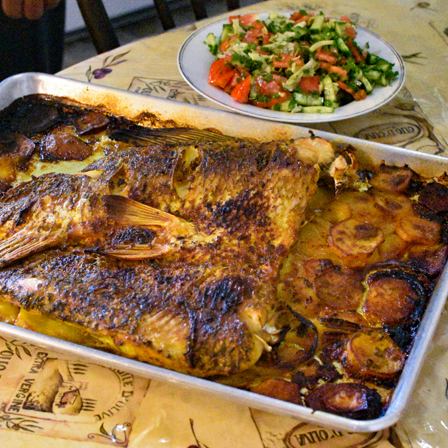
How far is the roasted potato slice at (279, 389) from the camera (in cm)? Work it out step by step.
Opposite edges: (250, 389), (301, 403)
Actual span ≈ 3.9 cm
Span in pixels = √((301 − 250)² + (403 − 389)²) = 53 px
Focal length ≈ 730 px
Distance from the camera = focal length × actual span / span in pixels = 730 × 3.9 / 53 = 53.7 cm
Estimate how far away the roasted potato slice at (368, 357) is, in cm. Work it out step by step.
Opposite edges: (341, 354), (404, 354)
Actual span ≈ 4.7 cm
Span in pixels = 404 − 341 = 63 px
Distance from the camera = focal length × actual span / span in pixels = 730 × 4.7 / 63 = 54.5 cm
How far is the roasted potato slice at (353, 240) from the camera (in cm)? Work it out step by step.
Opposite edges: (328, 237), (383, 237)
Actual span ≈ 4.6 cm
Span in pixels = 383 − 328 = 55 px
Distance from the camera = focal length × actual span / span in pixels = 730 × 4.6 / 55 = 61.1 cm
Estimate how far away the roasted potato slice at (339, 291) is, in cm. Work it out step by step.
Opposite edges: (314, 289), (364, 289)
Actual span ≈ 4.0 cm
Span in pixels = 364 − 314 = 50 px
Distance from the camera = focal length × actual span / span in pixels = 730 × 4.0 / 50 = 58.4 cm
